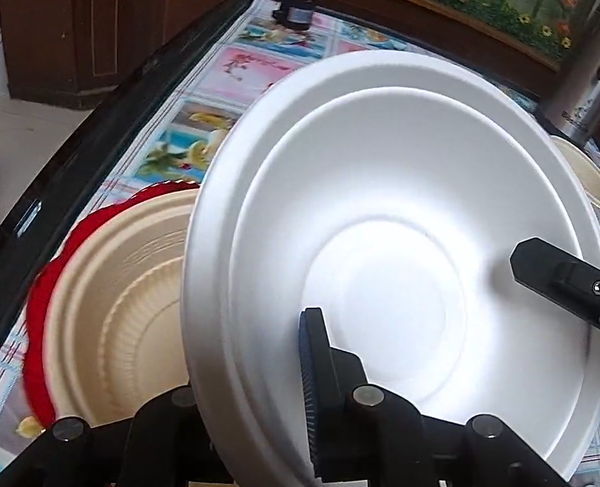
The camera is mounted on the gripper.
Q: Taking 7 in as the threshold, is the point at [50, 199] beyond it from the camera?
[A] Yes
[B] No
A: A
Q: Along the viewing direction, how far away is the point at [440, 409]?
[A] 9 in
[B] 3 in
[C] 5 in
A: C
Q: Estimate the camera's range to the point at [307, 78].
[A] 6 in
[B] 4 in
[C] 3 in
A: B
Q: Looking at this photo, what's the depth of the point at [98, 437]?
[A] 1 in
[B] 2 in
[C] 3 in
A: C
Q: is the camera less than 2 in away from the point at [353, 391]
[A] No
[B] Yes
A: A
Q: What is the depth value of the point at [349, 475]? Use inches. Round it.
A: 3 in
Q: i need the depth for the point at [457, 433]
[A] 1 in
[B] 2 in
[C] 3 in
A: C
